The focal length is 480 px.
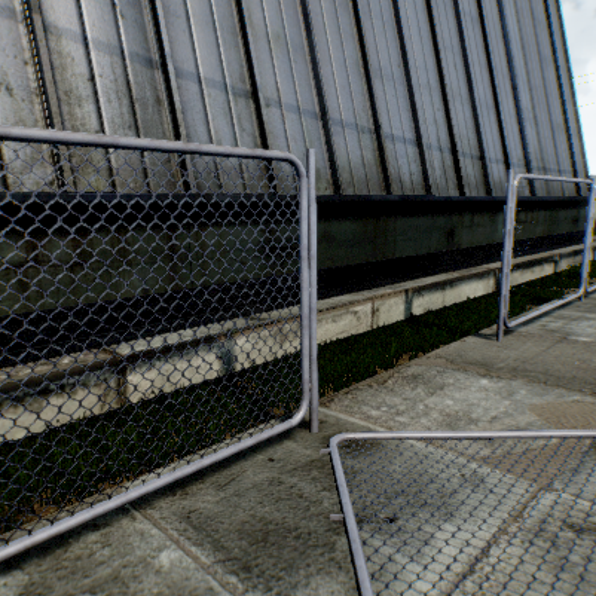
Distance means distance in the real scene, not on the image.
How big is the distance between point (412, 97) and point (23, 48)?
7367 millimetres

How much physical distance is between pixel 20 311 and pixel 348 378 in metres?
3.54

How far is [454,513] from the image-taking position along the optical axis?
9.37ft

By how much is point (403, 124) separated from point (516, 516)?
26.8 feet

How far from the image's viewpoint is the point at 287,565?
94.2 inches

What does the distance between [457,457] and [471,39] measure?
12.1 meters

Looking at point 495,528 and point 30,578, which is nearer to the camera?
point 30,578

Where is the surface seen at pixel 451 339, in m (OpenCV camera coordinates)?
(2.19, 0.62, 7.12)

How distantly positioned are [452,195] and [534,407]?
7.11 m

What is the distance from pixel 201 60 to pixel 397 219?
15.0 feet

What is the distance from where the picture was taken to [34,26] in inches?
177

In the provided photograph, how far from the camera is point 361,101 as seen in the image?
8.61 meters

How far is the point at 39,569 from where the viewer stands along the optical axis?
2.30 metres

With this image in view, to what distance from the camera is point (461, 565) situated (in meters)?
2.43

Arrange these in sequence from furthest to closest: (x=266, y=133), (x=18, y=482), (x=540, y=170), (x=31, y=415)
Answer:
(x=540, y=170), (x=266, y=133), (x=31, y=415), (x=18, y=482)

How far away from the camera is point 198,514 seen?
2.78 m

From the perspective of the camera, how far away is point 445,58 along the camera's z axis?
11.2 metres

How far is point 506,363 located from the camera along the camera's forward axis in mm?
5682

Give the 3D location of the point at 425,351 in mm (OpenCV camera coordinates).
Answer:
(1691, 732, 6572)

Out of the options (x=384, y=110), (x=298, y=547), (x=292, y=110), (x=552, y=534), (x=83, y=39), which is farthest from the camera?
(x=384, y=110)

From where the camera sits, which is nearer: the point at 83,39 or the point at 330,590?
the point at 330,590

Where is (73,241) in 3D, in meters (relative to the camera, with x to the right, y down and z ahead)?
(-2.31, -0.57, 4.70)

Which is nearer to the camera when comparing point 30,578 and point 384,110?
point 30,578
